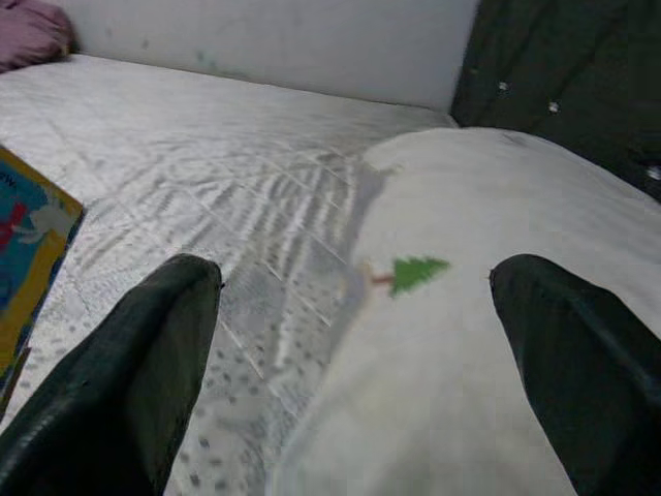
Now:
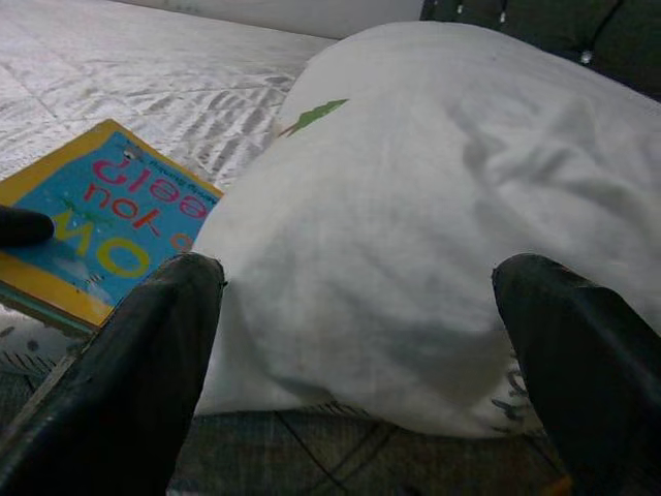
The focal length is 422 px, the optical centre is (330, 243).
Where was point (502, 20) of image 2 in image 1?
[552, 109]
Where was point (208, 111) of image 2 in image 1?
[268, 201]
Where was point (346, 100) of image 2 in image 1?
[449, 265]
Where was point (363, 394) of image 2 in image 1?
out of view
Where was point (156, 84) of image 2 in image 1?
[217, 169]
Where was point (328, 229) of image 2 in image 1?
[469, 449]
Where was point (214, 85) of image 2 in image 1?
[269, 167]
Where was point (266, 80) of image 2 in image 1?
[318, 158]
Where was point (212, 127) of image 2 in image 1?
[275, 222]
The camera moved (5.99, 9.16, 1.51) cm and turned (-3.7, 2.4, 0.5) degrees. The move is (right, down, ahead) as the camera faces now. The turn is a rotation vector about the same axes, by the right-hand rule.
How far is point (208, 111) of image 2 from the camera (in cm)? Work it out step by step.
Match in image 1: (268, 201)
Lens distortion: small
Without the rotation = (268, 201) rotated by (3.7, -2.4, -0.5) degrees = (249, 173)
Shift in y = 173 - 111 = 62 px
Pixels from centre = 173 - 243 = -70 px
Depth = (focal length * move down - pixels from centre * move ahead) / shift = (422 * 9.16 - (-70) * 1.51) / 62 = (3865.52 - (-105.7)) / 62 = 3971.22 / 62 = 64.1 cm
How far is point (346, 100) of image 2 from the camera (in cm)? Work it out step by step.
Match in image 1: (449, 265)
Lens distortion: small
Without the rotation = (449, 265) rotated by (3.7, -2.4, -0.5) degrees = (430, 237)
Shift in y = 237 - 100 = 137 px
Pixels from centre = 237 - 243 = -6 px
Depth = (focal length * move down - pixels from centre * move ahead) / shift = (422 * 9.16 - (-6) * 1.51) / 137 = (3865.52 - (-9.06)) / 137 = 3874.58 / 137 = 28.3 cm
